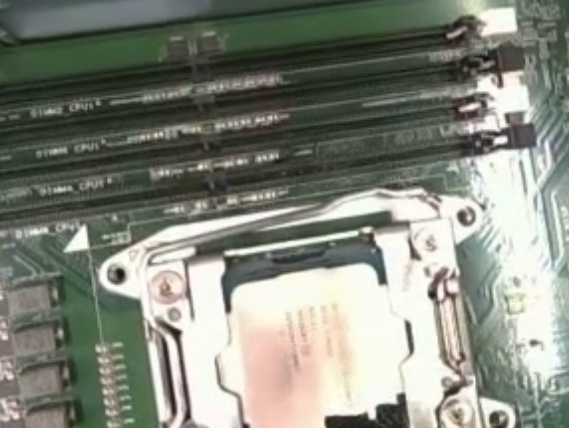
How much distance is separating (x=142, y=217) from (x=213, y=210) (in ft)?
0.06

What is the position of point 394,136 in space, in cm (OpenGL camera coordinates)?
(3.0, 2.1, -21.2)

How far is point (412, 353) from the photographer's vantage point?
20.9 centimetres

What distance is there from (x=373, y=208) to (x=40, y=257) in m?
0.09

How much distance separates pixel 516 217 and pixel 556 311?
28 millimetres

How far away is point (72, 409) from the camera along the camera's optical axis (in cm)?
20.9

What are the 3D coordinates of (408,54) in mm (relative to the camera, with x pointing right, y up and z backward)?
(34, 43, -211)

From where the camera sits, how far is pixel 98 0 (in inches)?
7.50

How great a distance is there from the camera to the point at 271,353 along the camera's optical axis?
0.674 ft

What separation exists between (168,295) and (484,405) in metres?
0.09

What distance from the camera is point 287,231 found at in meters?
0.21

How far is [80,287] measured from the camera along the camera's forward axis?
8.21 inches

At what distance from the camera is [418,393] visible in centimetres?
21.0

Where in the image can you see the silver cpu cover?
[188, 349]

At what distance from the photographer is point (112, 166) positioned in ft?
0.68
